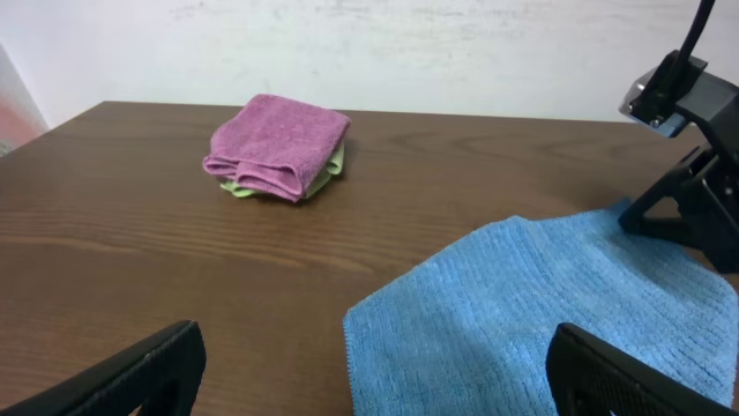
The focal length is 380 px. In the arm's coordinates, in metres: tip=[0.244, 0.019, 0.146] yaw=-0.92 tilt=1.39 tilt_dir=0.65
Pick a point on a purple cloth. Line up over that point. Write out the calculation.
Purple cloth: pixel (273, 145)
Spot straight below the gripper: below the image
Gap right in the image ~ -0.105 m
Gap up in the image ~ 0.303 m
Image right, in the arm's axes = (cos(yaw), sin(yaw)) = (cos(-0.92), sin(-0.92)) = (0.606, -0.796)
Image up, in the arm's axes = (-sin(yaw), cos(yaw)) = (0.796, 0.606)
Move = gap right * image right + gap up * image up = -0.105 * (0.606, -0.796) + 0.303 * (0.796, 0.606) = (0.178, 0.267) m
Target = tip + move = (0.244, 0.019) + (0.178, 0.267) = (0.422, 0.286) m
Distance to move = sqrt(0.178**2 + 0.267**2) = 0.321 m
Already lined up (within 0.02 m)? 0.321 >= 0.02, so no
